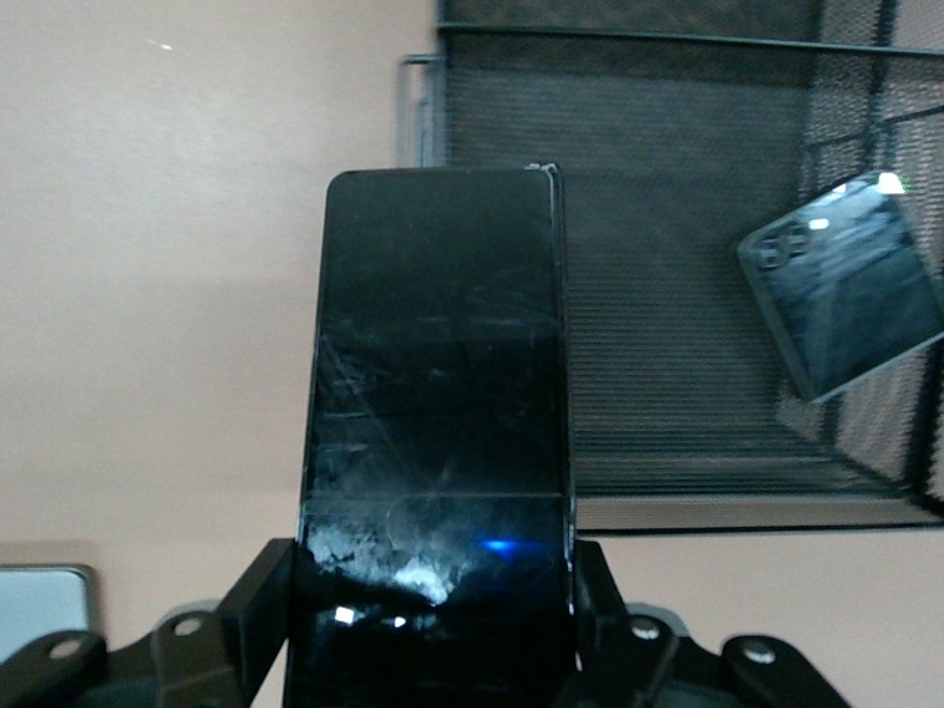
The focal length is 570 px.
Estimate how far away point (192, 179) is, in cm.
35.5
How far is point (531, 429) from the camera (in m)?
0.15
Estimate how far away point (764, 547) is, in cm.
42.2
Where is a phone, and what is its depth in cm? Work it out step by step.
Location: (434, 564)
Edges: (307, 437), (567, 437)
Span in pixels = 567 - 307 = 260 px
True span ≈ 6.9 cm
Distance from the camera = focal length × true span / span in pixels = 570 × 6.9 / 260 = 15.1 cm
